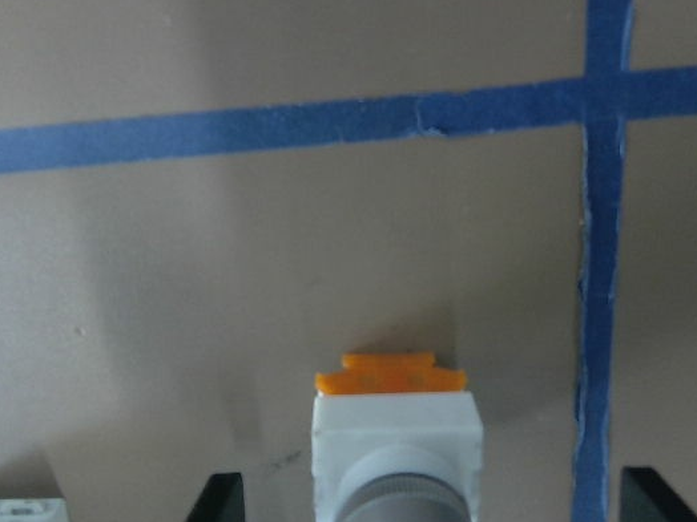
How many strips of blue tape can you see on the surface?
There are two strips of blue tape.

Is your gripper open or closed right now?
My gripper is open.

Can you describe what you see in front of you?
I see a brownish surface with blue tape on it. A white boxy object with a round grey part and an orange piece at its far end sits near the bottom of my view, between two dark gripper tips. Part of another white object shows in the bottom left corner.

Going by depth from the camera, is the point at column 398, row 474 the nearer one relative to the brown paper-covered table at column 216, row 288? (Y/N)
Y.

